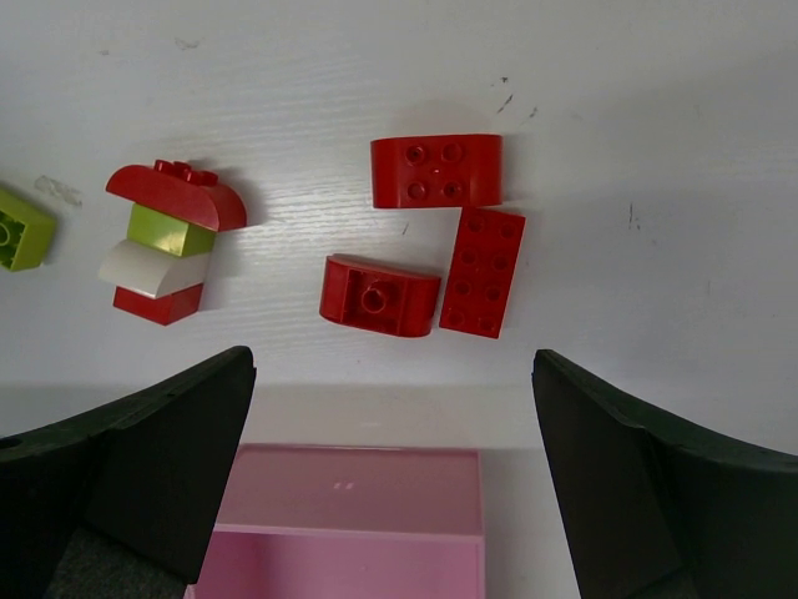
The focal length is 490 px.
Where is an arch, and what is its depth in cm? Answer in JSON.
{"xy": [437, 170], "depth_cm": 21.6}
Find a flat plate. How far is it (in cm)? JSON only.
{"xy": [481, 272], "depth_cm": 24.2}
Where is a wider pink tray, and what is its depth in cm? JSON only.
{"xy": [349, 524], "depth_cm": 22.5}
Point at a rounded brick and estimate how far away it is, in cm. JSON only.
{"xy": [378, 295], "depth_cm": 25.8}
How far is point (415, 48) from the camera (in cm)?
24.3
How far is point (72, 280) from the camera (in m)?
0.293
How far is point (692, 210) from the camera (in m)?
0.244
